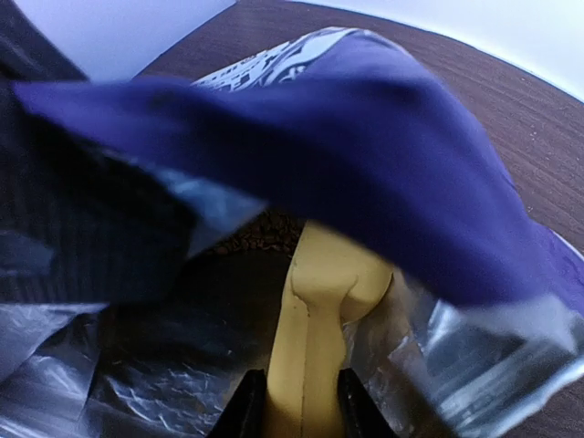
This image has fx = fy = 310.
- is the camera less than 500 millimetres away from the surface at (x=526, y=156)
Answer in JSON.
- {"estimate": true}
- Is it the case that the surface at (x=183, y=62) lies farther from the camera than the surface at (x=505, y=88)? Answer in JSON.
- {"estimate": true}
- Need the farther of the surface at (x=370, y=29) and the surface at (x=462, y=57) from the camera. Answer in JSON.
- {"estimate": "surface at (x=370, y=29)"}
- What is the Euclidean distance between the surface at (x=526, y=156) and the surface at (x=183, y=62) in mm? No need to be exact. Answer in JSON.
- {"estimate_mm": 544}
